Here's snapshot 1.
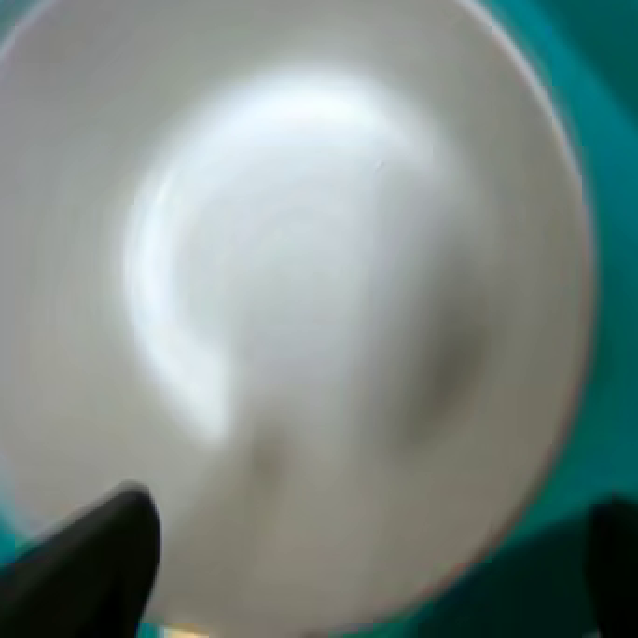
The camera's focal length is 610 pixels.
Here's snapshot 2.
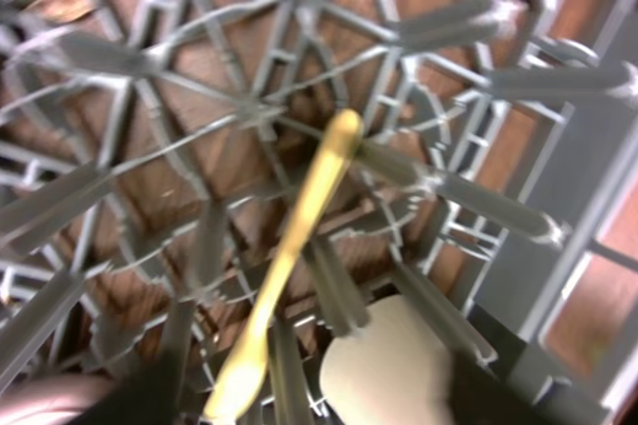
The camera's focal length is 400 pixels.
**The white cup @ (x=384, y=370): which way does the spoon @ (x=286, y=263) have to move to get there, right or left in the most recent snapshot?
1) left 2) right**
2

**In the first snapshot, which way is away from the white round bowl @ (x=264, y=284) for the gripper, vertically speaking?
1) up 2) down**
2

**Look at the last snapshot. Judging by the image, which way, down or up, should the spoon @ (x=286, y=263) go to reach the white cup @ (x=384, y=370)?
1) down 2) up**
1

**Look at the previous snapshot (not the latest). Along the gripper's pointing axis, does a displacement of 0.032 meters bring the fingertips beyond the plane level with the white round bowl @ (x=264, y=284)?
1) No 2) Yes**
1

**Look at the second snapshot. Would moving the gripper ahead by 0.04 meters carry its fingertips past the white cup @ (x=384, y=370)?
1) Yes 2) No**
2

